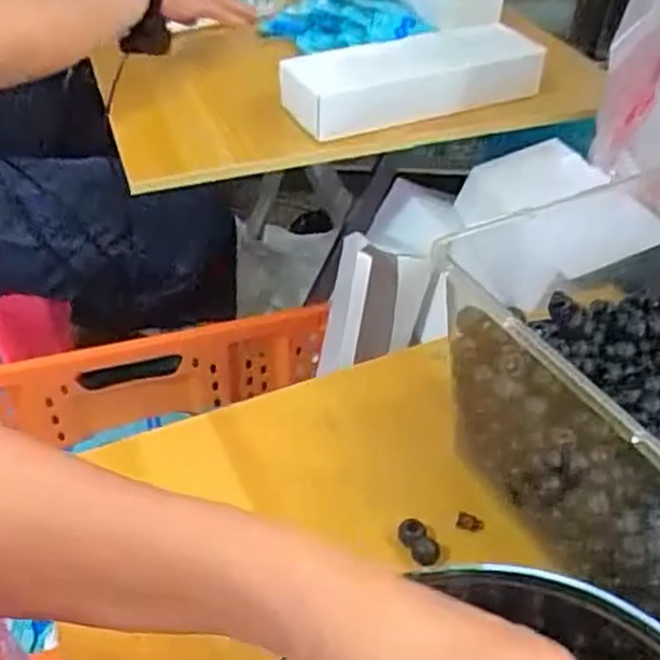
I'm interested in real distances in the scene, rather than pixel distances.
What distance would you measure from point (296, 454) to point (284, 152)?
0.384m

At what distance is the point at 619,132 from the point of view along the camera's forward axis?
0.669m

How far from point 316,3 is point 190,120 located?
0.293 meters

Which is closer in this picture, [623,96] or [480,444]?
[480,444]

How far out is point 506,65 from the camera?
800mm

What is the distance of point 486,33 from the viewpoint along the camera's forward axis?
82.7 cm

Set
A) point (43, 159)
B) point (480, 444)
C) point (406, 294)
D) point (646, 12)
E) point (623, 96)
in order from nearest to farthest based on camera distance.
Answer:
1. point (480, 444)
2. point (646, 12)
3. point (623, 96)
4. point (406, 294)
5. point (43, 159)

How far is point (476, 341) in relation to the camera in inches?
16.09

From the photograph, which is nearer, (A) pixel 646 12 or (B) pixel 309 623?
(B) pixel 309 623

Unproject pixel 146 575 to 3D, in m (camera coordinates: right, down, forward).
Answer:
(-0.064, 0.086, 0.251)

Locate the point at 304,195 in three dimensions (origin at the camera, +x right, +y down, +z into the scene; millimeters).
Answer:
(-48, -247, 1382)

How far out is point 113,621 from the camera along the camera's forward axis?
0.915 ft

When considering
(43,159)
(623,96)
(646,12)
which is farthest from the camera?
(43,159)

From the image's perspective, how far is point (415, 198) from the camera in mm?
867

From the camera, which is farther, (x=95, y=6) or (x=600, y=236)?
(x=95, y=6)

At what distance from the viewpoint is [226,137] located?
85.3 centimetres

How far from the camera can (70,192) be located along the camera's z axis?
2.938ft

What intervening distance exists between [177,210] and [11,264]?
0.705 ft

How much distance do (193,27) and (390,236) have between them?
382 mm

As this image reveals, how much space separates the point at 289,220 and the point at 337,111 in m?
0.593

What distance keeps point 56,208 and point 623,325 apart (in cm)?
68.0

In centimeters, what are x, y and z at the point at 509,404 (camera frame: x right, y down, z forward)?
(9.3, 3.9, 38.0)

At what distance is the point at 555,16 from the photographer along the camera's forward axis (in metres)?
1.525
